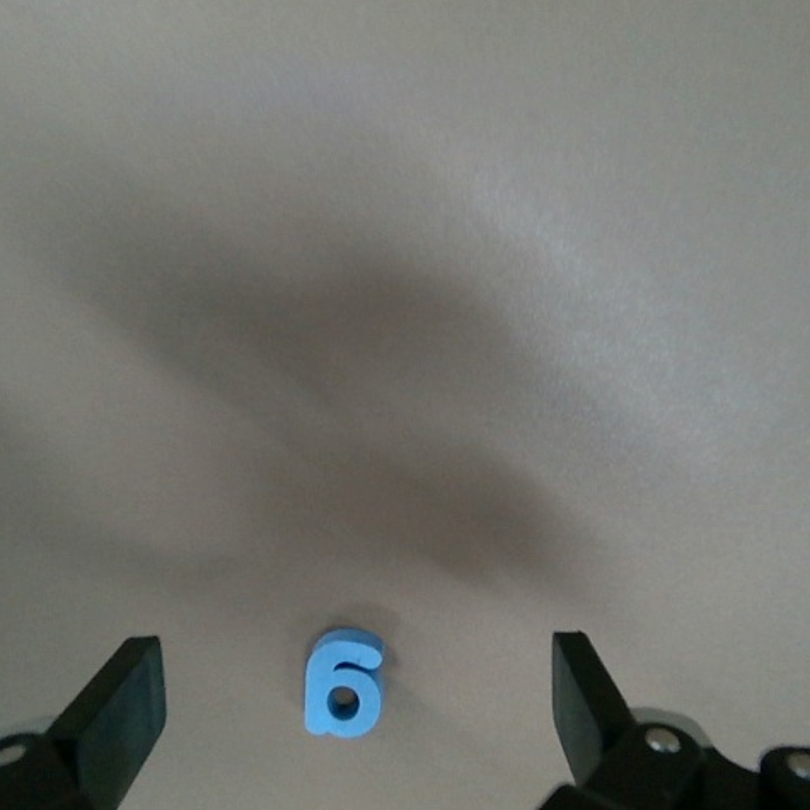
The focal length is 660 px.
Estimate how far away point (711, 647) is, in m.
0.198
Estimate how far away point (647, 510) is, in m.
0.192
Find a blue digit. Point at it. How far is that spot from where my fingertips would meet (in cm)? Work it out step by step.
Where the fingertips would meet: at (359, 643), depth ≈ 16.4 cm
Blue digit: at (343, 686), depth ≈ 20.6 cm
Forward = object depth - fingertip depth = 20.6 - 16.4 = 4.2 cm
Right of the fingertips ≈ -0.8 cm
Down from the fingertips ≈ 2.9 cm
Straight-line distance = sqrt(forward^2 + right^2 + down^2) = sqrt(4.2^2 + (-0.8)^2 + 2.9^2) = 5.2 cm
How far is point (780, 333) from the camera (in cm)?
18.2
